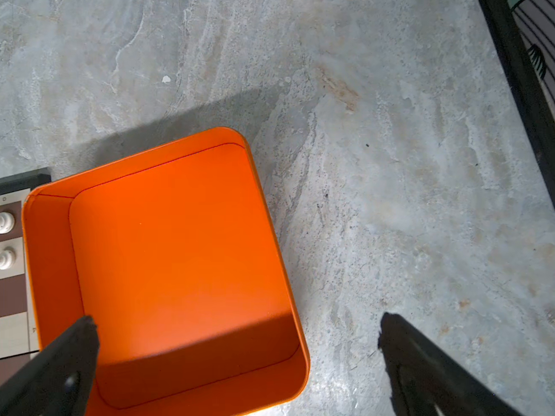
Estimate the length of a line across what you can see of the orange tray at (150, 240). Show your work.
Real size ≈ 19.2 cm
Edge pixels: (37, 327), (281, 255)
Apparent size = √((281 - 37)² + (327 - 255)²) = 254 px
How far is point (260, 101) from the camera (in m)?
0.28
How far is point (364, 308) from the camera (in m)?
0.24
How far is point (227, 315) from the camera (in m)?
0.25
